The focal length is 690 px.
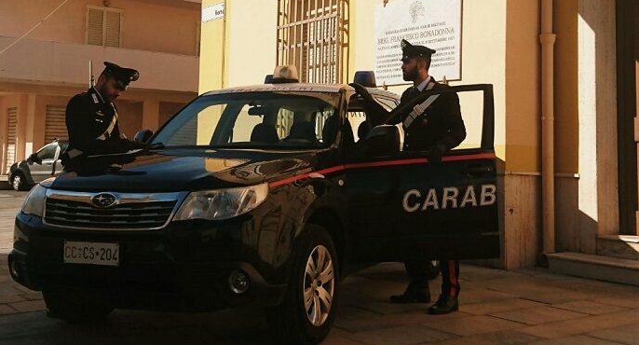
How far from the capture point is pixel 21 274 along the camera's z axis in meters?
3.92

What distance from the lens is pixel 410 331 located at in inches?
180

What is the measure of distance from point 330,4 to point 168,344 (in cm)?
669

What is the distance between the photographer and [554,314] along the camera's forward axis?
526 centimetres

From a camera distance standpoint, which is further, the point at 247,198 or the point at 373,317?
the point at 373,317

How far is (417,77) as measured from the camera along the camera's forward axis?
5388mm

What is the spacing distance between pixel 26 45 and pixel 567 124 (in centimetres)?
1701

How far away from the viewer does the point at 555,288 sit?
6401 mm

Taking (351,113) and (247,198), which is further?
(351,113)

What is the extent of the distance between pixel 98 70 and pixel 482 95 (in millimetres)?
15979

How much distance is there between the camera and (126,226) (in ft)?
12.0

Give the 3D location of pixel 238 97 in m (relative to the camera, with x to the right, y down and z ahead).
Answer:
(-0.63, -0.59, 5.36)

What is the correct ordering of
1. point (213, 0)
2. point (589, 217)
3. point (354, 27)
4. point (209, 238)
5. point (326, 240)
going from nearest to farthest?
point (209, 238) → point (326, 240) → point (589, 217) → point (354, 27) → point (213, 0)

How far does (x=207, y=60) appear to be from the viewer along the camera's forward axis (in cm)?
1266

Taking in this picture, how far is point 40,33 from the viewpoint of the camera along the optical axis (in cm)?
2219

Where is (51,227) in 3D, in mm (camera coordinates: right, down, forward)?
(-1494, 309, 3828)

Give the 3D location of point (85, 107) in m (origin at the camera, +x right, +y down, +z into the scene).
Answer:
(-1.81, -0.50, 5.31)

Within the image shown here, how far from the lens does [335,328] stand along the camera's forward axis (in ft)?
15.1

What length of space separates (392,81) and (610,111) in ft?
8.74

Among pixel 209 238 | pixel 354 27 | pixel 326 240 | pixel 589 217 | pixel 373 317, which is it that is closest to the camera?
pixel 209 238

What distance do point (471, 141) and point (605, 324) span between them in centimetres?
320

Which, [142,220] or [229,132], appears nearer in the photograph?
[142,220]

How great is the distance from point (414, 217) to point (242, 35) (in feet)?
25.4
